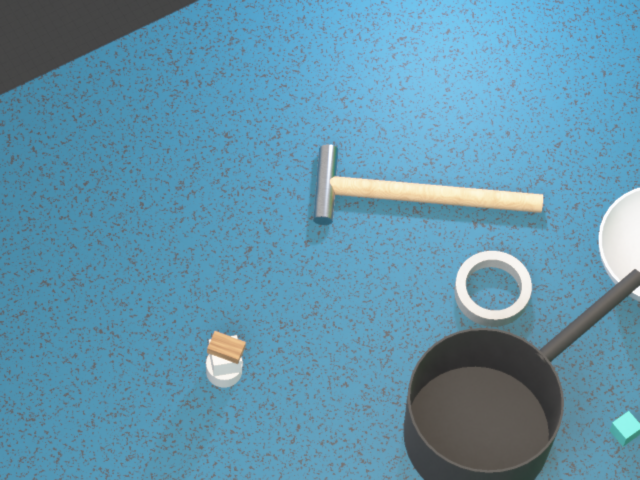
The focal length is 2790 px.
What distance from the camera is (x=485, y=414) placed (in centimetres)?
366.2

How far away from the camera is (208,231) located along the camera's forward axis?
376.7cm

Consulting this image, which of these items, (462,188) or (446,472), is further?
(462,188)

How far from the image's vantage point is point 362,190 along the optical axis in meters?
3.780

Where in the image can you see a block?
[226,347]

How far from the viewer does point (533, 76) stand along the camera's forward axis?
3.898 meters

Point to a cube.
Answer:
(625, 428)

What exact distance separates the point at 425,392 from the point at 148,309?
0.385 m

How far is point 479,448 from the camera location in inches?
143.33

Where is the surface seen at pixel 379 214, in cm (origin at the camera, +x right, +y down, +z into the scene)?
(8.1, -3.5, 379.0)

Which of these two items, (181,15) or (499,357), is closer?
(499,357)

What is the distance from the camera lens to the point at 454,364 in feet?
12.055

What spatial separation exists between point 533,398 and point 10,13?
5.398 feet

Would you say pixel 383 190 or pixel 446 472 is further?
pixel 383 190

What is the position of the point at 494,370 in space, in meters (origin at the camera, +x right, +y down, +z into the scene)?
(0.231, 0.173, 3.691)

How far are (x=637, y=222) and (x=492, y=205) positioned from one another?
7.79 inches

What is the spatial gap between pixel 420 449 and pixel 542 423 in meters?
0.196

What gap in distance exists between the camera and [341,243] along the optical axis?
376.8 centimetres

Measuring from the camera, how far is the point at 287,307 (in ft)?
12.211
